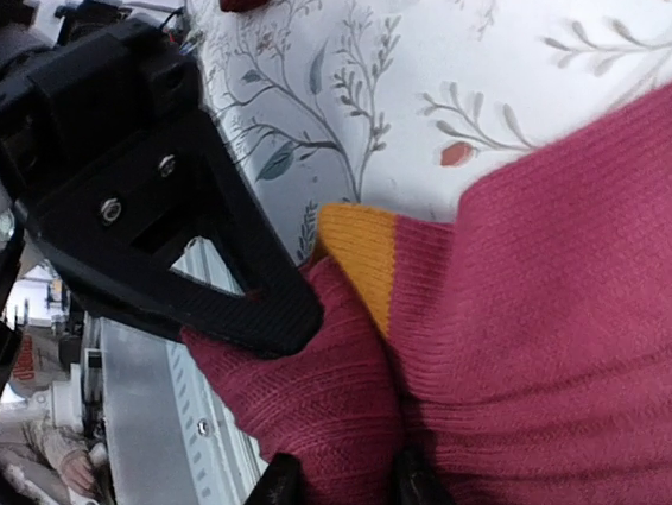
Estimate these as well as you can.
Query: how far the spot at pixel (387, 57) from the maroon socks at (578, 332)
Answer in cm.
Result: roughly 10.7 centimetres
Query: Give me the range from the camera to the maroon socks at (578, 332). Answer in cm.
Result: roughly 6.5 centimetres
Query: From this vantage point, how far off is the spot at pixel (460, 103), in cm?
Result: roughly 10.2 centimetres
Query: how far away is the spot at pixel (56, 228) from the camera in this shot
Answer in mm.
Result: roughly 88 millimetres
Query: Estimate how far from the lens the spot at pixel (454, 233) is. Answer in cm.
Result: roughly 9.0 centimetres
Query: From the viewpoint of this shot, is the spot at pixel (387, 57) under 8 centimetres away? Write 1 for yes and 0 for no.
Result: 0
